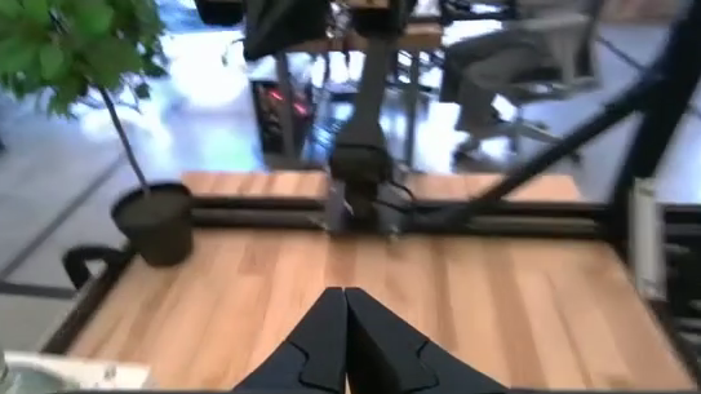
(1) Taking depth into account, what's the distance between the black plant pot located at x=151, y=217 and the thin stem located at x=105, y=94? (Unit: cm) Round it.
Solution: 20 centimeters
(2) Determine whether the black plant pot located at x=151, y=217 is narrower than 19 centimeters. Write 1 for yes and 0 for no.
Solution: 1
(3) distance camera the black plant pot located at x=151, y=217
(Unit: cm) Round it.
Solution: 62 centimeters
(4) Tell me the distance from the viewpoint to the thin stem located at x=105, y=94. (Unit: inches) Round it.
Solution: 18 inches
